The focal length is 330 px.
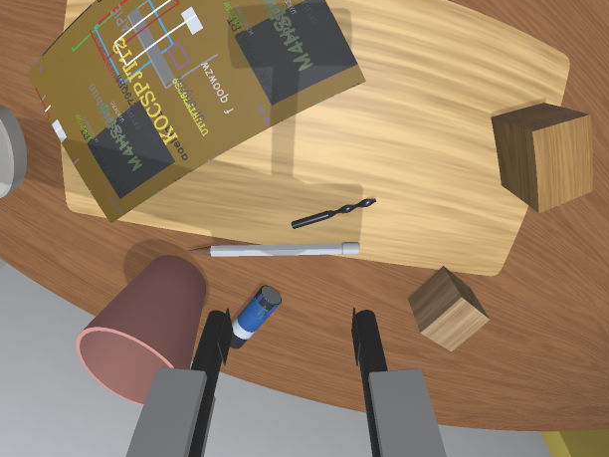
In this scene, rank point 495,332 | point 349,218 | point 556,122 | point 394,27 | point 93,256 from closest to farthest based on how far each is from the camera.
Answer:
point 556,122 < point 394,27 < point 349,218 < point 93,256 < point 495,332

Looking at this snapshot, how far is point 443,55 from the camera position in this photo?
0.621 ft

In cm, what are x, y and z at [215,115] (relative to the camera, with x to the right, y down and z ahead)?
(-5.4, -6.8, 18.8)

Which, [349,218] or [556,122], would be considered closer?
[556,122]

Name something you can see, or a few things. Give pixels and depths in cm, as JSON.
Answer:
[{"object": "pencil", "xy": [281, 249], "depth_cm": 25.0}, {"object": "book", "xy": [187, 69], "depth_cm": 17.4}, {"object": "block", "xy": [544, 154], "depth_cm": 16.3}, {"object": "battery", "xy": [254, 315], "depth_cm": 26.7}, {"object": "cup", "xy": [148, 321], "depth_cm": 18.7}, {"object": "cube", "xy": [447, 310], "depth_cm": 23.0}]

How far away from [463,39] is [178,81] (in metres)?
0.190

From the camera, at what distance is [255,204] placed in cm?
24.4

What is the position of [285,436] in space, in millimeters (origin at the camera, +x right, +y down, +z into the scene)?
(-43, 418, 573)

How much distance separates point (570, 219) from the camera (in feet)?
0.791

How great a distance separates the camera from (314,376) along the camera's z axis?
0.333 m

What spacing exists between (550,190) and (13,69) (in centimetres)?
44.2

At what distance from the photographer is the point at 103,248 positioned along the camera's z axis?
26.8 centimetres

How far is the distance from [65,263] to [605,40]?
1.820ft

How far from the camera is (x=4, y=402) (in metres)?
0.336

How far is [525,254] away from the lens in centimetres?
25.9

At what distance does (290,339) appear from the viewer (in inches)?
12.07

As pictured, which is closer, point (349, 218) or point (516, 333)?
point (349, 218)

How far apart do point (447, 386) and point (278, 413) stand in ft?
1.332
